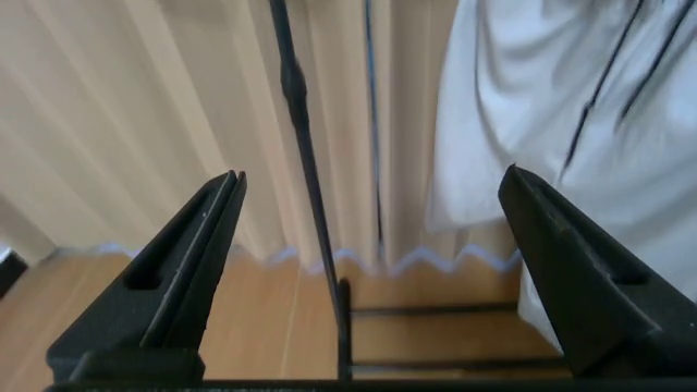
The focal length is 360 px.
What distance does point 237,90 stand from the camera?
0.814 meters

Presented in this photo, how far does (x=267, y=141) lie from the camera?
88.1 centimetres

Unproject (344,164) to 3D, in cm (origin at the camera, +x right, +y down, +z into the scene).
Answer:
(0.7, -7.6, 93.4)

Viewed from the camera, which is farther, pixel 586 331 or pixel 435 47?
pixel 435 47

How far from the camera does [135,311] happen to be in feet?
0.297

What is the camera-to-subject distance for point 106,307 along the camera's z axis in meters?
0.092

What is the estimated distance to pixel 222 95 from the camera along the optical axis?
0.802 m

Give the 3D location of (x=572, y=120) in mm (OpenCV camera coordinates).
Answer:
(300, -95, 456)

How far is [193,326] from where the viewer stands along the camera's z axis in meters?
0.107

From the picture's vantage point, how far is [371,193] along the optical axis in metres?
0.944

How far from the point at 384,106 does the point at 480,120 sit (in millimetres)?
210

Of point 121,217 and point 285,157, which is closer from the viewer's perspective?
point 285,157

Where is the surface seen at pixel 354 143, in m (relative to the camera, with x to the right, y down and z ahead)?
(0.030, -0.122, 0.854)

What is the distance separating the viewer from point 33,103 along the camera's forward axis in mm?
878

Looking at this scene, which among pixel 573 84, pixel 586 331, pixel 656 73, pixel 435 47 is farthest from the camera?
pixel 435 47

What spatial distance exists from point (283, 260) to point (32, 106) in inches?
32.07

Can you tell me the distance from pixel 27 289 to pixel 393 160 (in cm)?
149.5

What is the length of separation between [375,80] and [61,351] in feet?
2.292

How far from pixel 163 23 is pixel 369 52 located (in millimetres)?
392

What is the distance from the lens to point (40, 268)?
141.8cm

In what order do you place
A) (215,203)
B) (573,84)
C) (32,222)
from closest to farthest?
1. (215,203)
2. (573,84)
3. (32,222)

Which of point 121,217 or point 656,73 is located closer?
point 656,73

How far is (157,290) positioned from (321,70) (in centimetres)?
74.1
